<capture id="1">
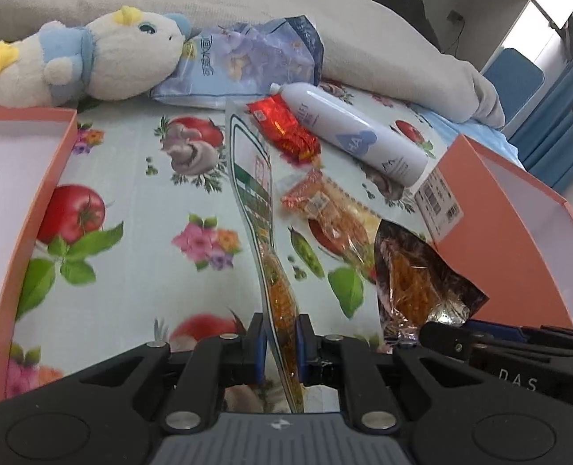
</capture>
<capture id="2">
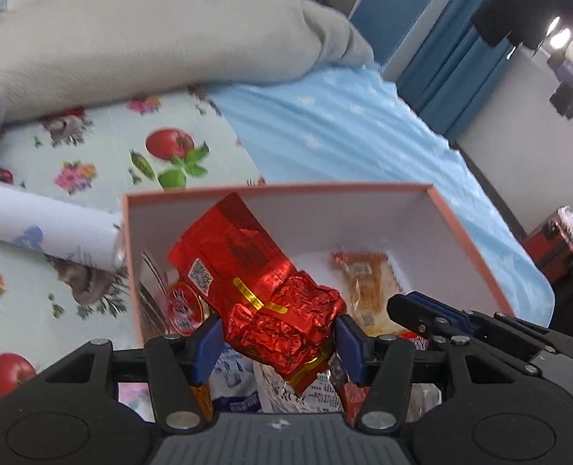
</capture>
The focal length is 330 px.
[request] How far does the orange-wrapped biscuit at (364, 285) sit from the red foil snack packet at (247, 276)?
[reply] 26cm
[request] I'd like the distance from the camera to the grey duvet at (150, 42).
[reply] 43cm
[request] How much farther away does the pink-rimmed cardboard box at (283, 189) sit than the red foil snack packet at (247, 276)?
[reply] 13cm
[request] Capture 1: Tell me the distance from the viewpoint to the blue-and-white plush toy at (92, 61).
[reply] 27cm
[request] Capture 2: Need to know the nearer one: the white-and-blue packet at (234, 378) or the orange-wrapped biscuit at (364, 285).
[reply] the white-and-blue packet
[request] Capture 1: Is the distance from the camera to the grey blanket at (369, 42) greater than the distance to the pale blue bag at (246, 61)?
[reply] yes
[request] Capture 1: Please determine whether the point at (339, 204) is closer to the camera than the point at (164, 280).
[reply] no
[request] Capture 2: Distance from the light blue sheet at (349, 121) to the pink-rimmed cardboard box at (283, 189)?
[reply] 40cm
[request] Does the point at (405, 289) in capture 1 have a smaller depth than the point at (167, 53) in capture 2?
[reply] yes
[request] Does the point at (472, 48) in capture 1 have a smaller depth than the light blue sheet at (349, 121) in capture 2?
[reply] no
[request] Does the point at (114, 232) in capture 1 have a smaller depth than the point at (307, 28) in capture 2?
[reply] yes
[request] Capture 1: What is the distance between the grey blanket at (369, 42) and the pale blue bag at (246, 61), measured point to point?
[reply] 38cm
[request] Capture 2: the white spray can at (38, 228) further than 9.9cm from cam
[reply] yes
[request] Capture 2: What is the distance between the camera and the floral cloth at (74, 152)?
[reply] 36cm
